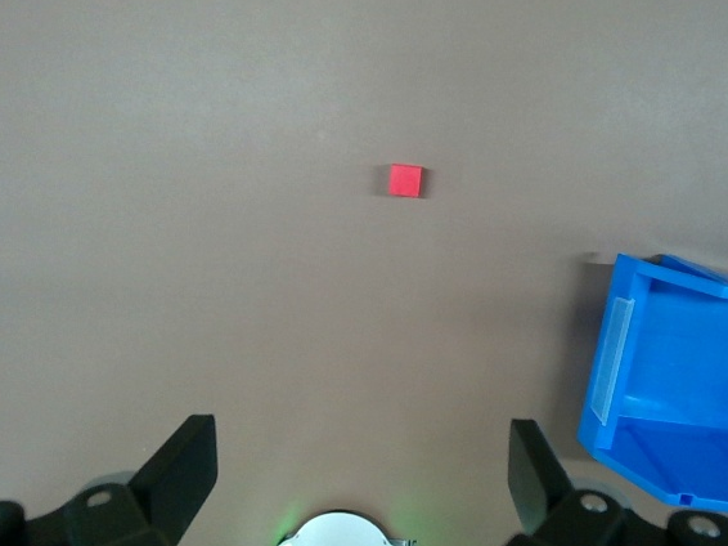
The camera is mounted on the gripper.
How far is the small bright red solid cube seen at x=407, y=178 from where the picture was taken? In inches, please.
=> 22.7
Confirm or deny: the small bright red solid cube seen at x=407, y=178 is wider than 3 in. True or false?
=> False.
